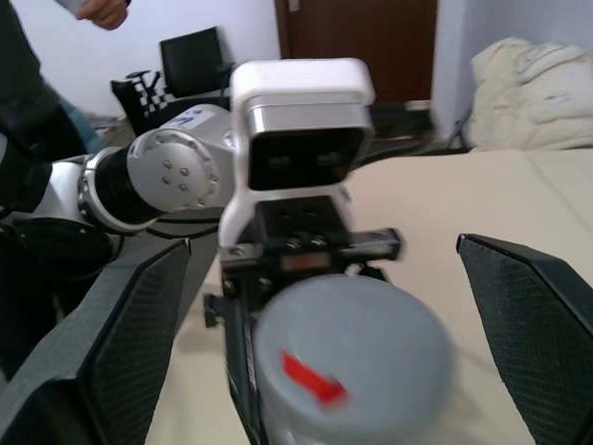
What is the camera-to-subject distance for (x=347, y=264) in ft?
0.551

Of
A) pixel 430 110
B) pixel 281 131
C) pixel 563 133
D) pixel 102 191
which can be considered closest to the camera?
pixel 281 131

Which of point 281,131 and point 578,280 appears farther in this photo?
point 281,131

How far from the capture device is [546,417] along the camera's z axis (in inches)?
2.74

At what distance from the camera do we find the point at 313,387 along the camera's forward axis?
0.087 metres

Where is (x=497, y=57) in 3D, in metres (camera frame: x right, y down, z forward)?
(0.601, -0.494, 1.170)

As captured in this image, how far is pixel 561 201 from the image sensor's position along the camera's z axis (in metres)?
0.482

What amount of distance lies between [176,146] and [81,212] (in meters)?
0.105

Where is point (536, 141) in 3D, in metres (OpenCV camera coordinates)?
(0.650, -0.219, 1.063)

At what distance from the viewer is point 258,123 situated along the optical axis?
0.130 metres

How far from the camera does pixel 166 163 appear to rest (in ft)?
0.838

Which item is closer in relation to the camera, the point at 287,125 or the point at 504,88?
the point at 287,125

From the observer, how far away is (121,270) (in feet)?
0.247

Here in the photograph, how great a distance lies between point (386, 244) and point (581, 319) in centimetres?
10.9

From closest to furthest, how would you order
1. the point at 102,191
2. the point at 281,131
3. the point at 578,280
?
1. the point at 578,280
2. the point at 281,131
3. the point at 102,191

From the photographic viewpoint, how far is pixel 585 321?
0.062 m

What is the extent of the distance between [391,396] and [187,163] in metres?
0.202

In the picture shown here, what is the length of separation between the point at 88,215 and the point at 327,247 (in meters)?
0.215

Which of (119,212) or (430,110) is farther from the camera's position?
(119,212)

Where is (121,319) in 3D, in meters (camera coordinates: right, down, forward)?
(-0.028, 0.016, 0.064)

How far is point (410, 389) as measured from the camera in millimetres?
88

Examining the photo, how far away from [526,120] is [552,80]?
106mm
